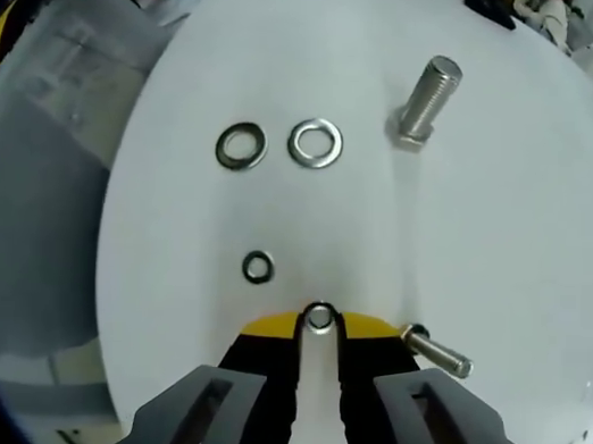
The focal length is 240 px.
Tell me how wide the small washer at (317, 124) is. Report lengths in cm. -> About 3.5 cm across.
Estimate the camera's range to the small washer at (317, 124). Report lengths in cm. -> Around 15.3 cm.
